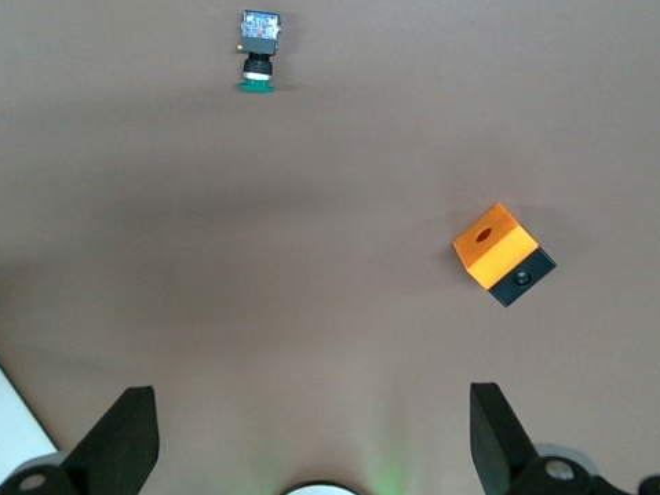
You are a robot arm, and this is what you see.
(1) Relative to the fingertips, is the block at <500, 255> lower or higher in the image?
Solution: In the image, the block at <500, 255> appears higher than the fingertips.
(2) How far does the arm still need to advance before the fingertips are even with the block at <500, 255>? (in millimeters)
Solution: Roughly 380mm ahead of the tips.
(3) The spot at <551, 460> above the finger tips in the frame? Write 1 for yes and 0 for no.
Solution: 0.
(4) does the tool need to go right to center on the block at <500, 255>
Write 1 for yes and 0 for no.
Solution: 1
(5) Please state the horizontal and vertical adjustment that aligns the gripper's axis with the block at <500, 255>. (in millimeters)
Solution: Shift 170mm right and 43mm down.
